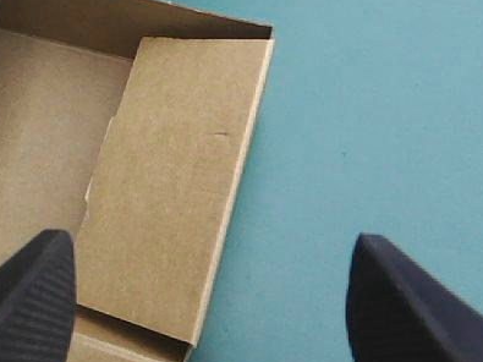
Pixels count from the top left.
Should the hand be moved left or right to match up with the box seen at (1, 102)? Answer in a sentence.
To reach the box seen at (1, 102), the hand has to go left.
How much reach is still needed along the approach axis to get level with the box seen at (1, 102)? Answer in mm. Answer in a sentence.
The approach depth from the fingertips to the box seen at (1, 102) is about 356 mm.
